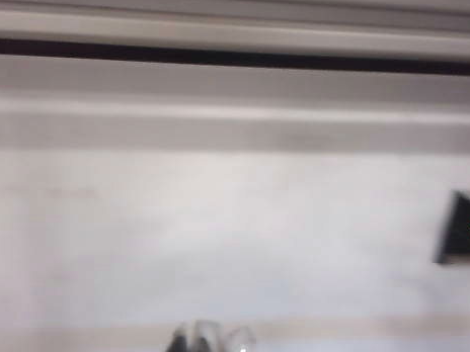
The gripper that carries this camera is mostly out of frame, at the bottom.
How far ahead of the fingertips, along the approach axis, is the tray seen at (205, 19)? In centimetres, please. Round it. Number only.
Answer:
30
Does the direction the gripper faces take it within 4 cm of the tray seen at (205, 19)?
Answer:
Yes
